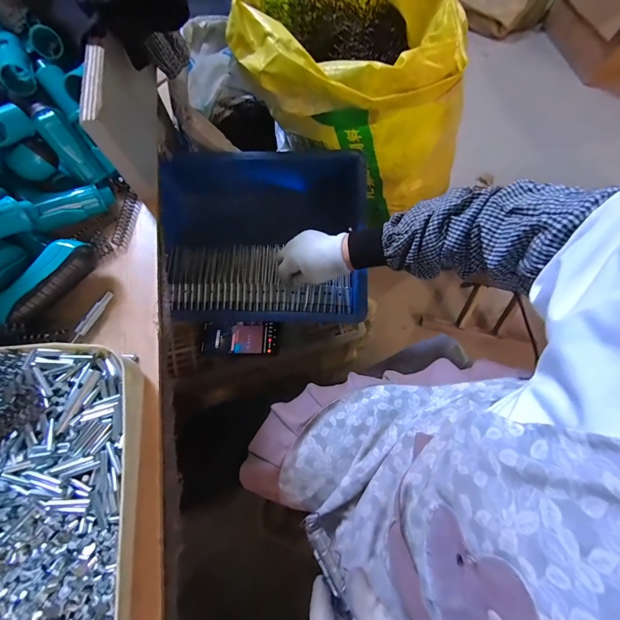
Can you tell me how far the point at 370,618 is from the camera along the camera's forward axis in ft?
0.809

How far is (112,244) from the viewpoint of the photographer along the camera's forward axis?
0.357 metres

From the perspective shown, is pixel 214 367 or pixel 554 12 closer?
pixel 214 367

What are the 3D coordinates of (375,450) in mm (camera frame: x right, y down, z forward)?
(85, 181, 398)

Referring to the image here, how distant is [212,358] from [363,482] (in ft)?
1.248

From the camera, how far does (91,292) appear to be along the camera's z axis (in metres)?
0.341

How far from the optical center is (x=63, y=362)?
0.875 ft

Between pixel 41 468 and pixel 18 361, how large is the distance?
3.70 inches

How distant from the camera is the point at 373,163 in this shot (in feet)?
1.892

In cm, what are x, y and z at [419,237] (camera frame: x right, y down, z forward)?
(13.5, -8.9, 38.0)

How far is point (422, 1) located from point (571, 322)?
574 millimetres

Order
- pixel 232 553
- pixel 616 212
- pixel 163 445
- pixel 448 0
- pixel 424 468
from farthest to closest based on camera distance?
pixel 232 553 > pixel 448 0 > pixel 424 468 > pixel 163 445 > pixel 616 212

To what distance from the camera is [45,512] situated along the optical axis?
0.224m

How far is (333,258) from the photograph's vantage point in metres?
0.451

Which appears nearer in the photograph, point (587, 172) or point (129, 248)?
point (129, 248)

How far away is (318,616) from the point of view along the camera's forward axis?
0.251 m

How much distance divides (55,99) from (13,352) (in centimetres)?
27.9

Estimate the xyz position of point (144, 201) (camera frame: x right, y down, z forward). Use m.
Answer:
(-0.199, -0.131, 0.371)

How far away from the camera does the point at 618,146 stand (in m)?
1.160

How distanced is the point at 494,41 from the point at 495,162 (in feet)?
1.730

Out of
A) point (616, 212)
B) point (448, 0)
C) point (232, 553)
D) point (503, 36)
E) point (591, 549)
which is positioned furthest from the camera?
point (503, 36)

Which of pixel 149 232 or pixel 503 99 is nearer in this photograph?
pixel 149 232

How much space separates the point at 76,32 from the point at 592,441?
0.562 meters
